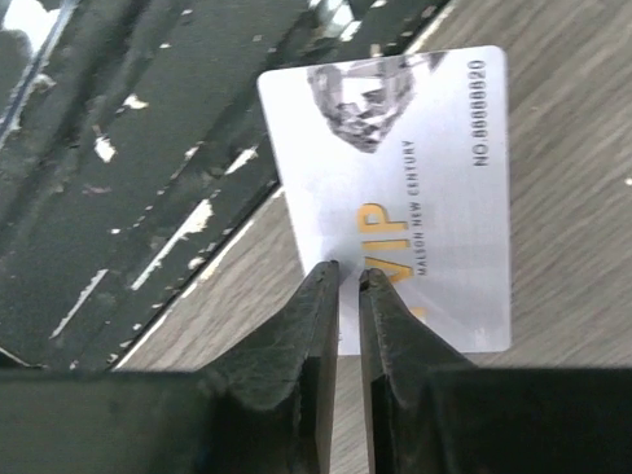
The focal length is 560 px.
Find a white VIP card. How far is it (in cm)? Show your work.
Position in the image: (386, 124)
Endpoints: (291, 220), (507, 196)
Size in the image = sqrt((507 - 291)^2 + (220 - 196)^2) = 217 px
True size ≈ 5.4 cm
Depth = focal length * true size / size in the image = 560 * 5.4 / 217 = 13.9 cm
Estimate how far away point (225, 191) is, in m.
0.14
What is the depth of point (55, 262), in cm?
16.1
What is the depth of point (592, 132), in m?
0.12
